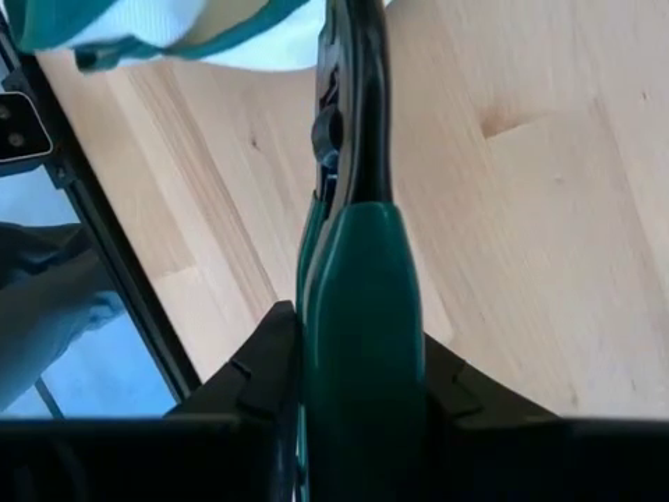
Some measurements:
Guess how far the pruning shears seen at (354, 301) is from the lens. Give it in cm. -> Approx. 6.7 centimetres
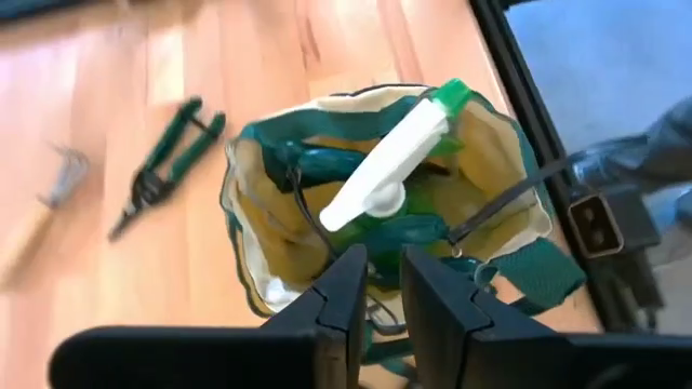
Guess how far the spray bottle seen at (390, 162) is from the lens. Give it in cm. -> Approx. 16.2 centimetres
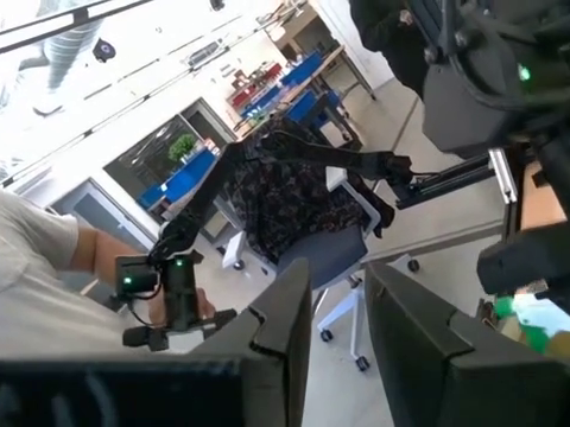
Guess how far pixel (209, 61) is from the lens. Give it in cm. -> Approx. 535.0 centimetres
